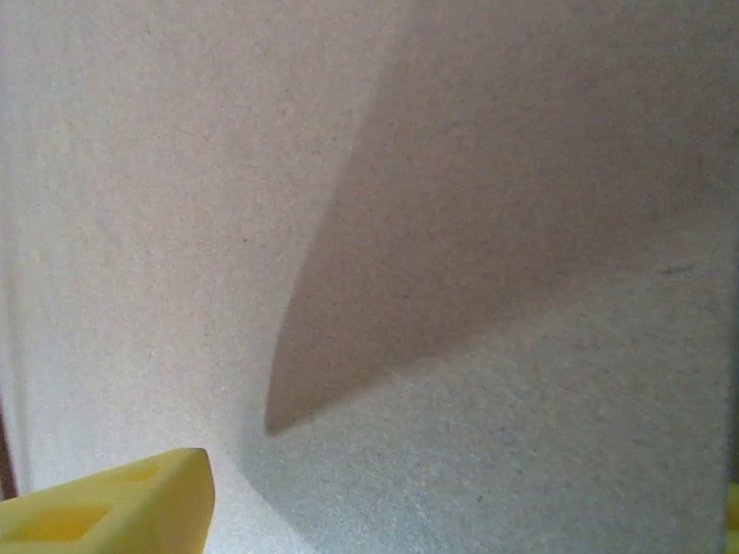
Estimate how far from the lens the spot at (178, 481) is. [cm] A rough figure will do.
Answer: 8 centimetres
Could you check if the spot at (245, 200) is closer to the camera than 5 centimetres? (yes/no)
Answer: no
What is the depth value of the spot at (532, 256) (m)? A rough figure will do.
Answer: 0.07 metres
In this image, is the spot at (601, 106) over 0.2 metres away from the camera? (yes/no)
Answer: no
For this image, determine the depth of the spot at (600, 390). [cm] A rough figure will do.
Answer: 7 centimetres
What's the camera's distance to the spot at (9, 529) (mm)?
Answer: 64 millimetres
